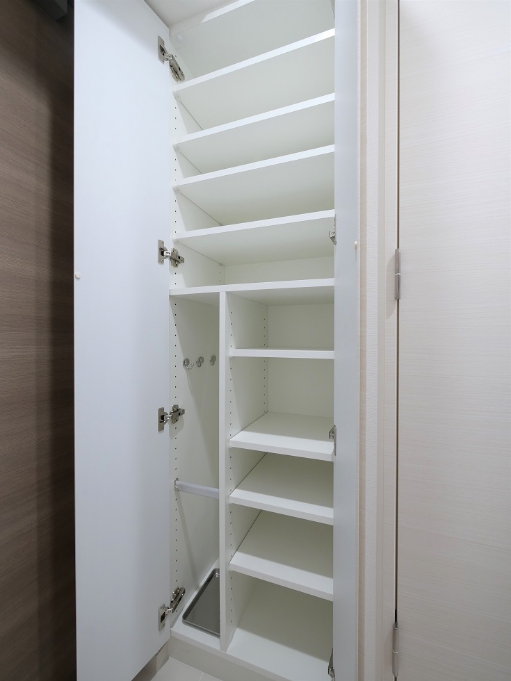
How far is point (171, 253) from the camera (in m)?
0.815
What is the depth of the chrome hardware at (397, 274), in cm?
59.7
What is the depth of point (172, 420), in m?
0.819
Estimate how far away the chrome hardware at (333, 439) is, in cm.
67.1
